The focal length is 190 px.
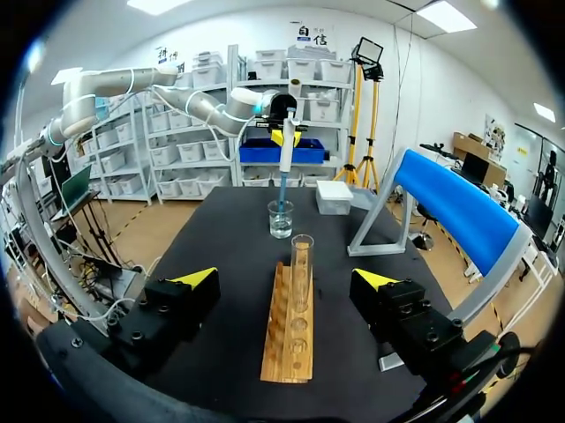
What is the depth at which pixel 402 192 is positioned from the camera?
245.1 cm

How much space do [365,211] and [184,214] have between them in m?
1.991

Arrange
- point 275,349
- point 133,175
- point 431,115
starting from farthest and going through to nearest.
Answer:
point 133,175 → point 431,115 → point 275,349

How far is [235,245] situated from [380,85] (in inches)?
100.08

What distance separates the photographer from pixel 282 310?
0.286 m

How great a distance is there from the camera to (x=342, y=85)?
56.70 inches

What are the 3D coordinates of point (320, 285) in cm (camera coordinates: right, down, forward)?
(6.9, 16.1, 35.3)

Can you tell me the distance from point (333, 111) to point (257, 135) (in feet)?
3.478

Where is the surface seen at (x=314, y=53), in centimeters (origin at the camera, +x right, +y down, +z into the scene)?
(34.4, -185.1, 166.4)

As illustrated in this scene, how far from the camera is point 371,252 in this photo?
16.43 inches

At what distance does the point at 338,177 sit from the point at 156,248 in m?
1.937

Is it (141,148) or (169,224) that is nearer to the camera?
(169,224)

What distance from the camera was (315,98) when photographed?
4.976 ft

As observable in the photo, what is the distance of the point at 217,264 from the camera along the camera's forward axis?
397 mm

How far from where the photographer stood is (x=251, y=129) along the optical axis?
87.32 inches

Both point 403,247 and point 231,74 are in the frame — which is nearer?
point 403,247

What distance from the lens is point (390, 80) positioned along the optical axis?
175.5 cm

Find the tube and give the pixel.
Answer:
(303,263)
